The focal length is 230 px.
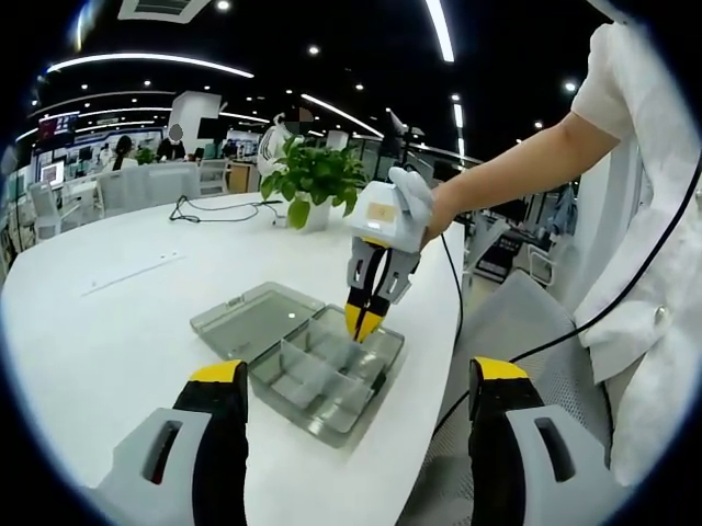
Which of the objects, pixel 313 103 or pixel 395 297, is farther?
pixel 313 103

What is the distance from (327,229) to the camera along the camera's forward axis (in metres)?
0.810

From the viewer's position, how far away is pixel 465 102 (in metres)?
3.199

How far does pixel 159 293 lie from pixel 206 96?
585.5cm

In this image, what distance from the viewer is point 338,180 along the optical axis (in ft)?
2.171

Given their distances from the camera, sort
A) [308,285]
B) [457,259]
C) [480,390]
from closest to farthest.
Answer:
[480,390]
[308,285]
[457,259]

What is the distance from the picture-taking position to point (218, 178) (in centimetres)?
262.6

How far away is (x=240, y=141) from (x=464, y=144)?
201.21 inches

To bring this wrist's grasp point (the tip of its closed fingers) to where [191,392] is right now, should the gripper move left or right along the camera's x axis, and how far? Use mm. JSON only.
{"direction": "left", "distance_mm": 71}

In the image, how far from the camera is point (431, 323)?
39.5 cm

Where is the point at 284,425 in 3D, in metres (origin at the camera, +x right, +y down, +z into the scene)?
(-0.071, 0.163, 0.179)

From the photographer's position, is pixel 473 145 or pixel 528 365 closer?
pixel 528 365

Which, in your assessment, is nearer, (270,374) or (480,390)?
(480,390)

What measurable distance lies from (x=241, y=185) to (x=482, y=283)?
172.27 inches

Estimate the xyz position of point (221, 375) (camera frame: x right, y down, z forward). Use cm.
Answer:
(-6.2, 5.2, 8.4)

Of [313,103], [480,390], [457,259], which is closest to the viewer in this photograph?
[480,390]

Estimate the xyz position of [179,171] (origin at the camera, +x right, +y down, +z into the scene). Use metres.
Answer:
(-0.885, -0.453, 0.842)

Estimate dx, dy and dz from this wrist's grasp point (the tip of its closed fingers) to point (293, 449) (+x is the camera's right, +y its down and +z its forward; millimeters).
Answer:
(-61, 116, 40)

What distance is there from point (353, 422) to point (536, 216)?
4789 mm

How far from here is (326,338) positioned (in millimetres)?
312

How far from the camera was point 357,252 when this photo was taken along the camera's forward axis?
27.1 centimetres

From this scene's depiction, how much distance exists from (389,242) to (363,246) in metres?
0.067

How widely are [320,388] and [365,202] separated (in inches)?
7.97

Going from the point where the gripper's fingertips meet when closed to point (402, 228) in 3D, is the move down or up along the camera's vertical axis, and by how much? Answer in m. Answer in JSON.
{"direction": "up", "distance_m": 0.087}

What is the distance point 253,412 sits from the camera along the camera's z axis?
181mm

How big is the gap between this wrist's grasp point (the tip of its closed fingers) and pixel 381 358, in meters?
0.195

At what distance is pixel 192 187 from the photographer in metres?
0.936
